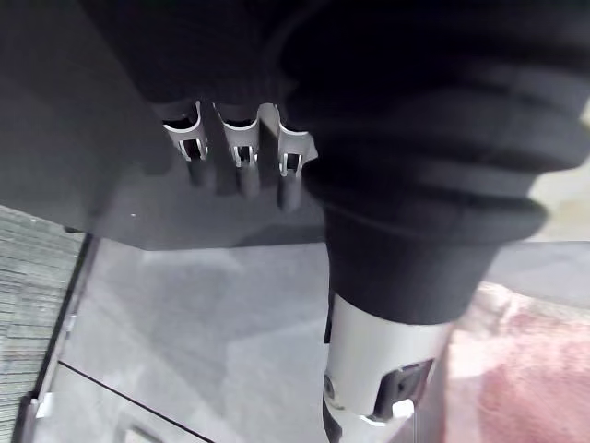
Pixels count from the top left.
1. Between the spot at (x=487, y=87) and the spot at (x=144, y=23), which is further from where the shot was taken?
The spot at (x=144, y=23)
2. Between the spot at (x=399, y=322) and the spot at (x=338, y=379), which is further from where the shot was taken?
The spot at (x=338, y=379)
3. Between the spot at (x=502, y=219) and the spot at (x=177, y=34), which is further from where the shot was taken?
The spot at (x=177, y=34)
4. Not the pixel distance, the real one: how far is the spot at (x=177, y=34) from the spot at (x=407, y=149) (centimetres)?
Roughly 6.3 cm
